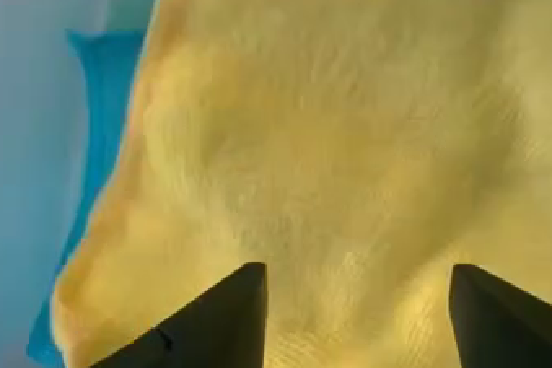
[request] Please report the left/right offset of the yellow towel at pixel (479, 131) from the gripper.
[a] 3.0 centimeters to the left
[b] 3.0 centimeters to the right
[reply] [b] 3.0 centimeters to the right
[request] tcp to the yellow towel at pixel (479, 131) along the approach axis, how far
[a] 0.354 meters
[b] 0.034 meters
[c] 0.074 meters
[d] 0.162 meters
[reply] [b] 0.034 meters
